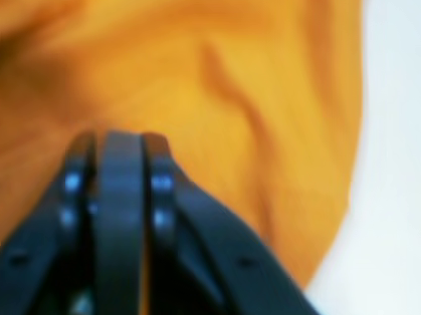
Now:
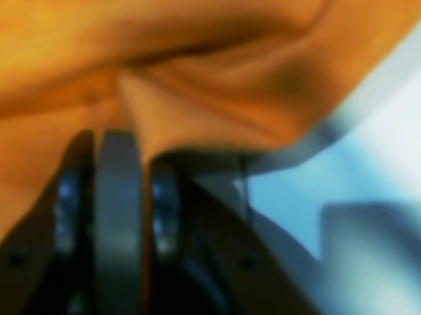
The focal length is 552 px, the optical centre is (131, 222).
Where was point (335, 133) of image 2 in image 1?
out of view
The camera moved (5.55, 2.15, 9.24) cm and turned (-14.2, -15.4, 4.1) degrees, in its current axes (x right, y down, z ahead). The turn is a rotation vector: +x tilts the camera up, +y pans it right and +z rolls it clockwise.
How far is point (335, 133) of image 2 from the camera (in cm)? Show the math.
In image 1: out of view, so can't triangulate
Depth by eye: about 9.7 cm
